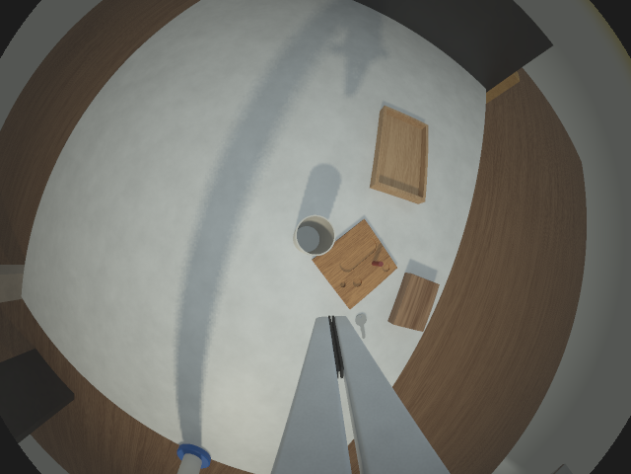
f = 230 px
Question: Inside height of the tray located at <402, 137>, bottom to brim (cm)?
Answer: 2 cm.

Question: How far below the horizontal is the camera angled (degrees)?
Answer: 80 deg.

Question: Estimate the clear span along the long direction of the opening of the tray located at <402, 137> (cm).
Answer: 19 cm.

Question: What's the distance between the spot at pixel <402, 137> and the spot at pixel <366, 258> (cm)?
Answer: 29 cm.

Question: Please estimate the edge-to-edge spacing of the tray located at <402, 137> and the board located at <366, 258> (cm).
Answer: 7 cm.

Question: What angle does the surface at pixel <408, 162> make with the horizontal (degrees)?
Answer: 0 deg.

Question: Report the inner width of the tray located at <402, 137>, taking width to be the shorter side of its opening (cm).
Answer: 11 cm.

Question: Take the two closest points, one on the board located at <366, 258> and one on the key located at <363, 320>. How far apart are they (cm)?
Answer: 2 cm.

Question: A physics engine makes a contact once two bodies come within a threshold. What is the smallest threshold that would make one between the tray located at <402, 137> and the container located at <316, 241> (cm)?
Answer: 14 cm.

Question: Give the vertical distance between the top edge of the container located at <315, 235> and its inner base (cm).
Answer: 9 cm.

